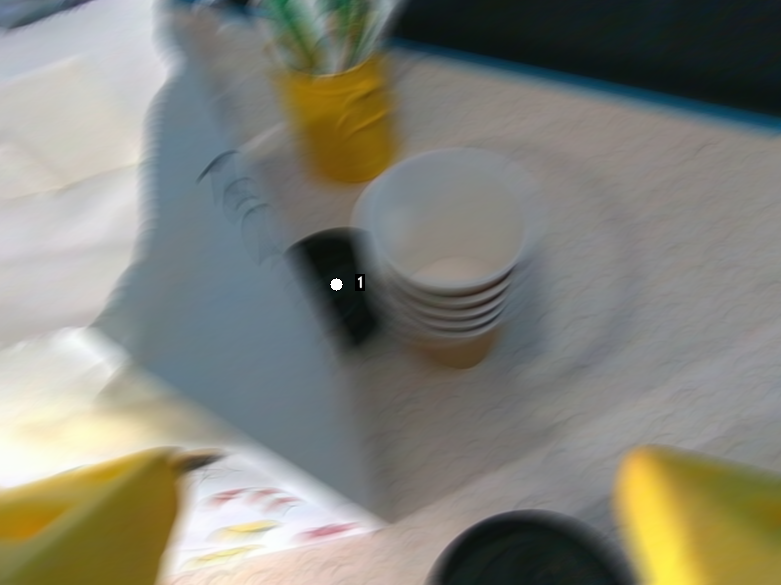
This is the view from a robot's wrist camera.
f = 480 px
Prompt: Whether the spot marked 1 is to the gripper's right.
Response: no

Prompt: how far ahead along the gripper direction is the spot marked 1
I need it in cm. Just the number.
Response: 26.2

